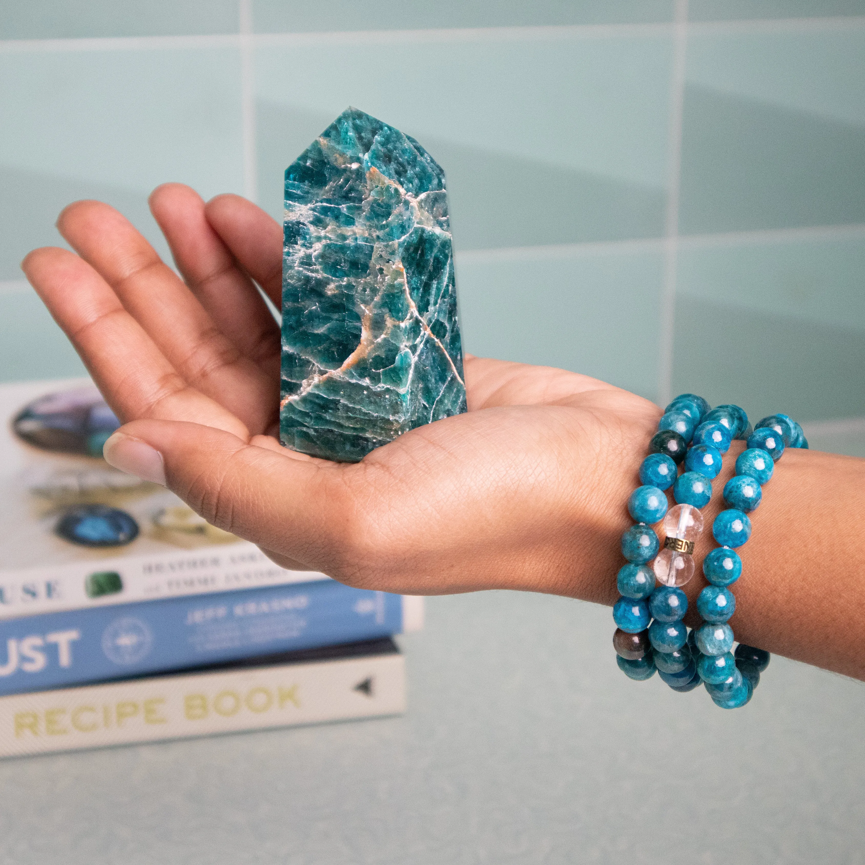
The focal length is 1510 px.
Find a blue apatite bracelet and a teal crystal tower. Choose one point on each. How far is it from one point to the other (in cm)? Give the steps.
Blue apatite bracelet: pixel (676, 562), depth ~ 38.0 cm
Teal crystal tower: pixel (365, 292), depth ~ 41.2 cm
Gap across the image ~ 10.7 cm
Depth gap = 41.2 - 38.0 = 3.2 cm
Total distance = sqrt(gap across the image**2 + depth gap**2) = sqrt(10.7**2 + 3.2**2) = 11.2 cm
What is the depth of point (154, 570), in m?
0.475
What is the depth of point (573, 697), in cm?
50.1
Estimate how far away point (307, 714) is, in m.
0.486
